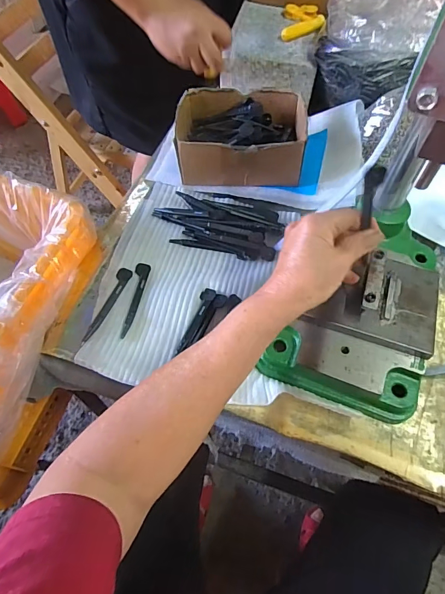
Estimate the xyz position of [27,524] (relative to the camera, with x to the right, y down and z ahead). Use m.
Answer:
(-0.113, 0.132, 0.227)

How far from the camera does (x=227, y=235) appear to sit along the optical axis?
0.470 meters

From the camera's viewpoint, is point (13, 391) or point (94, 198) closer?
point (13, 391)

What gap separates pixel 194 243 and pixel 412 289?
0.248 metres

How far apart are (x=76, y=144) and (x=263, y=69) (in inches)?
19.35

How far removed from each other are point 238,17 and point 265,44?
3.36 inches

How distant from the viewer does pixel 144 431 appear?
0.899ft

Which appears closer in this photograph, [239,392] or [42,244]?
[239,392]

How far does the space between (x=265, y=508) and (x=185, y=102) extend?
75.9 centimetres

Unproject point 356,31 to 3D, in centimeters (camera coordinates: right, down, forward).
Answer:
(16.8, -33.2, 49.3)

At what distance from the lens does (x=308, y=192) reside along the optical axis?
50.8 centimetres

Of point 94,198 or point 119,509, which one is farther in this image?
point 94,198

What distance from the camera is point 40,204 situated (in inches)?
18.70

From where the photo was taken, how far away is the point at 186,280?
45.5 centimetres

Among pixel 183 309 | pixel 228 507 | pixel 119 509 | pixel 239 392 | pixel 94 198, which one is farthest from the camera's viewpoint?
pixel 94 198

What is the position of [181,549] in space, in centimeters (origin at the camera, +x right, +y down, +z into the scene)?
(-4.7, 28.7, 44.7)

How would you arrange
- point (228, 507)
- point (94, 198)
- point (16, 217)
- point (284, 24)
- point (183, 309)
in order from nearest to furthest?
point (183, 309) → point (16, 217) → point (284, 24) → point (228, 507) → point (94, 198)

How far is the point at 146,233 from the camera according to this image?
0.488 meters

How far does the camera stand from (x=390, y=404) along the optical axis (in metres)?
0.364

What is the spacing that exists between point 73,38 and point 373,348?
23.81 inches

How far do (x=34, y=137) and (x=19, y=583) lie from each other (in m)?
1.423

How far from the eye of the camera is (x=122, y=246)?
474mm

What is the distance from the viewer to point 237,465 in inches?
28.59
